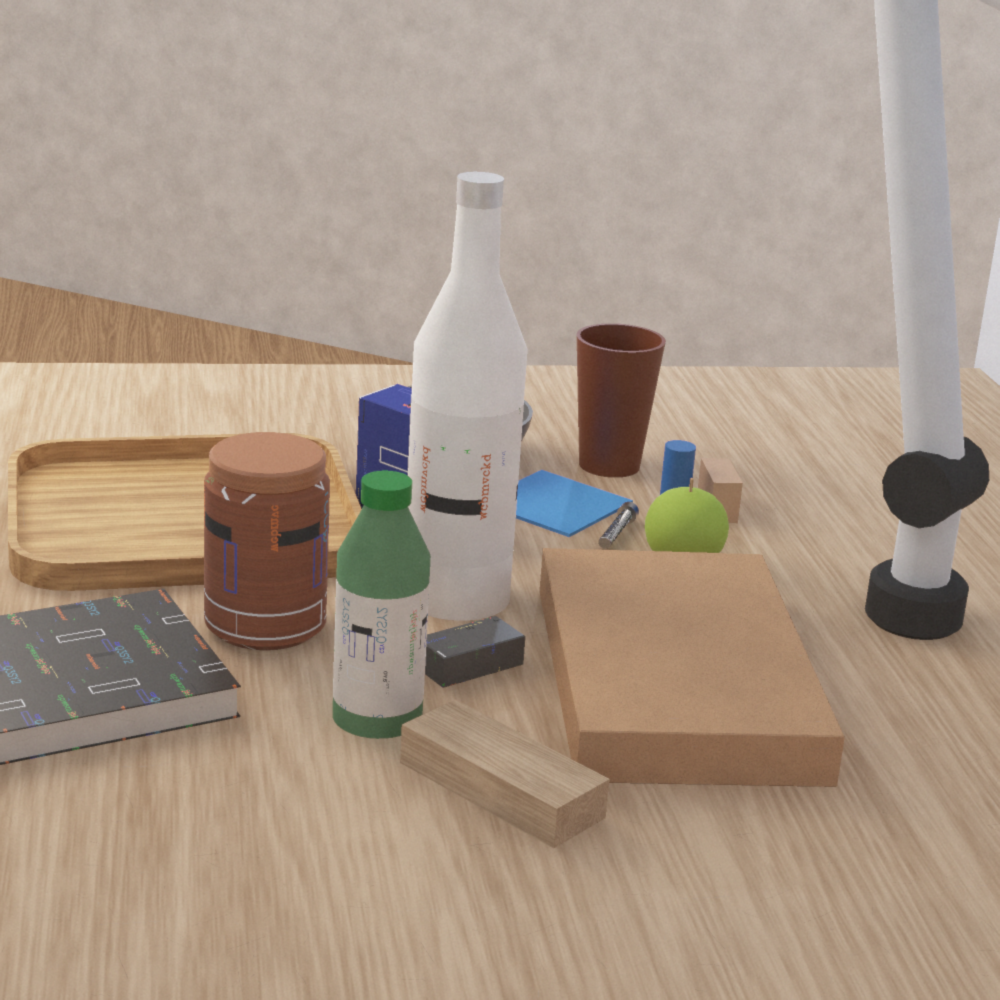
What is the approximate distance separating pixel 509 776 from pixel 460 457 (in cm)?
26.2

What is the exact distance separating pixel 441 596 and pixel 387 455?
0.175 metres

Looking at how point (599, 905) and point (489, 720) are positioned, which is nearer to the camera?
point (599, 905)

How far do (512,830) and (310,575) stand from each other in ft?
0.825

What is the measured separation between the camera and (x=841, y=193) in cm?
392.8

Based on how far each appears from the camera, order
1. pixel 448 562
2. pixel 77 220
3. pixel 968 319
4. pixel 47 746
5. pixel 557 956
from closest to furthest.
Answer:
pixel 557 956, pixel 47 746, pixel 448 562, pixel 968 319, pixel 77 220

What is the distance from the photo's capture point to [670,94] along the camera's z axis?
4.003m

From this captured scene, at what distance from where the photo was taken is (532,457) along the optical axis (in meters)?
1.582

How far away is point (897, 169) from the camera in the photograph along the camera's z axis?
4.046ft

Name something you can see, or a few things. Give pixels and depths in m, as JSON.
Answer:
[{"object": "jar", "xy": [266, 540], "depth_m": 1.203}, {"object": "bottle", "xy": [381, 613], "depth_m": 1.113}]

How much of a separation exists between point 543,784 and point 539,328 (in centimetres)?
330.5

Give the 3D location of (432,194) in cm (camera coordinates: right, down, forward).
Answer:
(-15.5, -69.9, 431.3)

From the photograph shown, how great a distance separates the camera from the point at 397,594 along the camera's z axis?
1110mm

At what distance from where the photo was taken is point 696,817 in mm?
1088

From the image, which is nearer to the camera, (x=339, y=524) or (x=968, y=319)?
(x=339, y=524)

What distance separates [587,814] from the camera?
1066mm

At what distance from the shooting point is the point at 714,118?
3.983m

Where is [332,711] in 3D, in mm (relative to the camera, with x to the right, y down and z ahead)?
(-104, 131, 1169)
